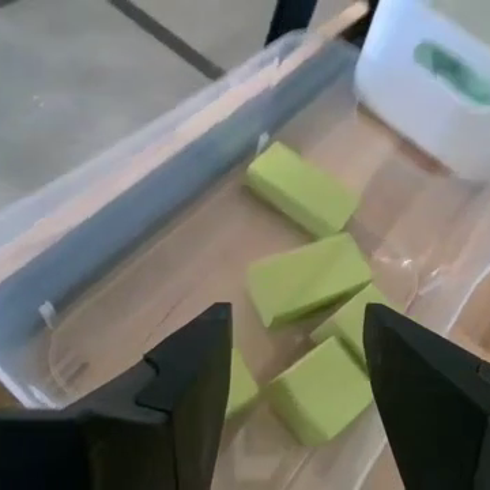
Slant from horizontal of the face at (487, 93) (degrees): 87 degrees
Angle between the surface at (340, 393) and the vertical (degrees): 86 degrees
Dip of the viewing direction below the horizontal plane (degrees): 59 degrees
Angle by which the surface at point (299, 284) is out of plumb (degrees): 83 degrees
